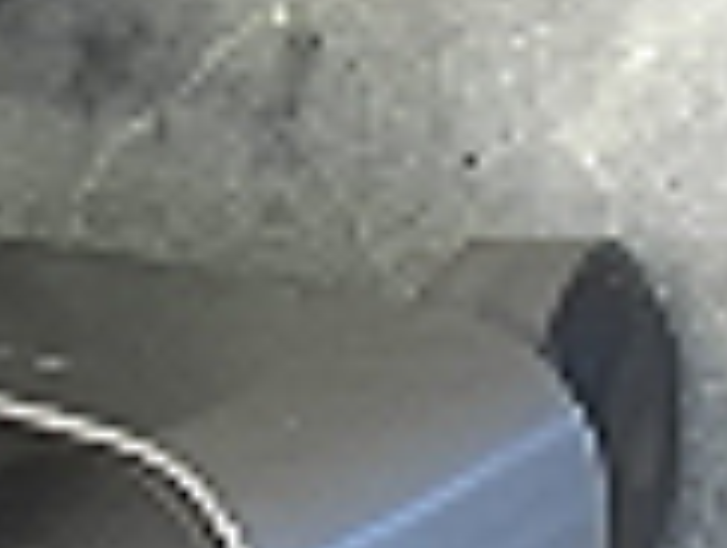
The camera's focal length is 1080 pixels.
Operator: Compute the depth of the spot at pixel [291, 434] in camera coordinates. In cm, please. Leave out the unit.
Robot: 23.8
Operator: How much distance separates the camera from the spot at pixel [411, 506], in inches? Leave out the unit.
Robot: 9.4
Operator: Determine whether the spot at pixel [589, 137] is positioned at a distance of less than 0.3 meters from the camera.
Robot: no
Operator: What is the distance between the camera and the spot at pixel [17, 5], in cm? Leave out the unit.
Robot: 62.5
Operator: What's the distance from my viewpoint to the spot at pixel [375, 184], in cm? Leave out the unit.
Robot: 50.3
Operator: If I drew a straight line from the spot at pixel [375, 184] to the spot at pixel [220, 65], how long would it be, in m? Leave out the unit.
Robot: 0.110
